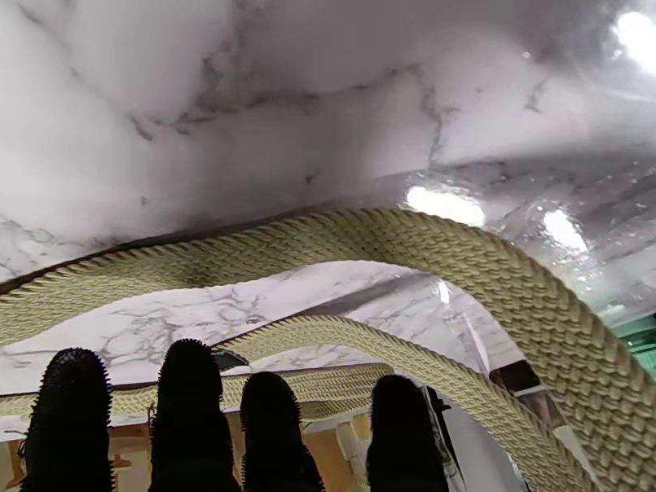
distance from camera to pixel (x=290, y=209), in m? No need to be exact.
0.16 meters, roughly.
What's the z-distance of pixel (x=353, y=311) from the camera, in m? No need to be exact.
Close to 0.29 meters.
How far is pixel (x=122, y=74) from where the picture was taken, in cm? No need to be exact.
Its depth is about 10 centimeters.
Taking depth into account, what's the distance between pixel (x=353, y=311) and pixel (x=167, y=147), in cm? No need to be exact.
I get 20 centimeters.
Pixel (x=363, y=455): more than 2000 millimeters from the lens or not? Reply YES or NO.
NO
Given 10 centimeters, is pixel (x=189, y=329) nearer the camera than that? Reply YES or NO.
NO
